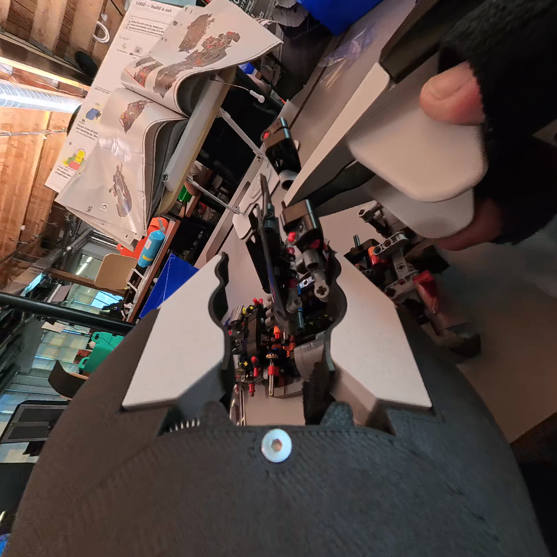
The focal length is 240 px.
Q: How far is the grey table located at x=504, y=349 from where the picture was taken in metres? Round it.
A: 0.12 m
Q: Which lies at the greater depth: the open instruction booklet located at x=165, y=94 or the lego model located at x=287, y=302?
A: the open instruction booklet
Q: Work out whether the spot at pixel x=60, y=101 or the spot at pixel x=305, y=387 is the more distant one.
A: the spot at pixel x=60, y=101
